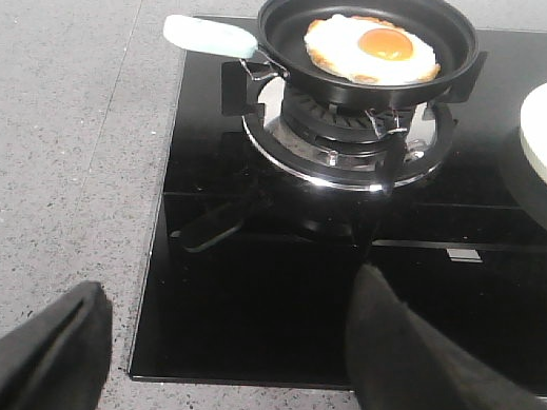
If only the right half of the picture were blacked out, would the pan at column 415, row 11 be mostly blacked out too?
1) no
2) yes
2)
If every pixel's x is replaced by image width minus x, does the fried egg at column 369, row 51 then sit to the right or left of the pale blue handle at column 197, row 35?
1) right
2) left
2)
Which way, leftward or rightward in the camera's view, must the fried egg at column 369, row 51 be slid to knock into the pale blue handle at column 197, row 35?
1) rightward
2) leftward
2)
